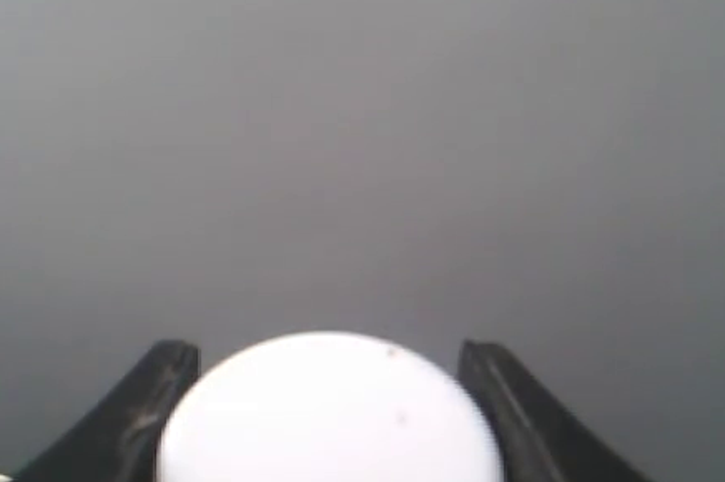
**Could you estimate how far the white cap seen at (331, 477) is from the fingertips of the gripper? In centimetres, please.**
about 3.9 cm

